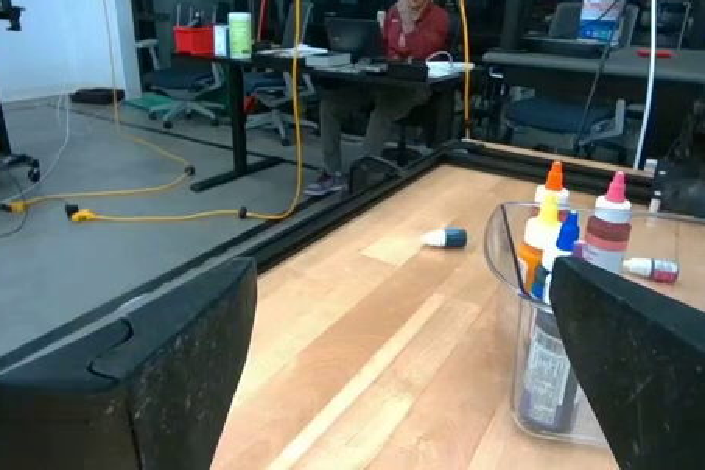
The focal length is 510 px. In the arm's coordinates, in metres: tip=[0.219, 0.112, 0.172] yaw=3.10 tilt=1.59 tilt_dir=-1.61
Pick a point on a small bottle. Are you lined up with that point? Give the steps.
Small bottle: at (609, 226)
Where the gripper would land if lowered straight down: below the picture
Gap right in the picture ≈ 0.202 m
Gap up in the picture ≈ 0.296 m
Picture right, in the arm's axes = (cos(yaw), sin(yaw)) = (cos(3.10), sin(3.10)) = (-0.999, 0.042)
Picture up, in the arm's axes = (-sin(yaw), cos(yaw)) = (-0.042, -0.999)
Move = gap right × picture right + gap up × picture up = 0.202 × (-0.999, 0.042) + 0.296 × (-0.042, -0.999) = (-0.214, -0.287) m
Target = tip + move = (0.219, 0.112) + (-0.214, -0.287) = (0.005, -0.175) m
Length of the move = √((-0.214)² + (-0.287)²) = 0.358 m
Lined up (within 0.02 m)? 0.358 ≥ 0.02, so no
